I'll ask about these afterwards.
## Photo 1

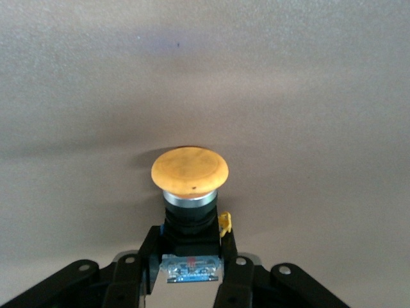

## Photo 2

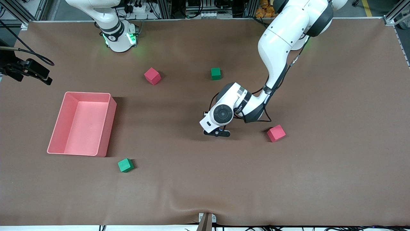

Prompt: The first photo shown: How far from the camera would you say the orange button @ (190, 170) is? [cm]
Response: 11.8 cm

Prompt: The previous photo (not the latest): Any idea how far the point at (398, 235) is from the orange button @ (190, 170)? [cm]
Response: 17.3 cm

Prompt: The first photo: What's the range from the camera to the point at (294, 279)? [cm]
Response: 10.3 cm

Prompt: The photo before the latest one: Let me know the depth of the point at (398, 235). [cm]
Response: 18.3 cm

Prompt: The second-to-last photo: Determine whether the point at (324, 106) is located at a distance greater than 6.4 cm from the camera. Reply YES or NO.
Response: YES

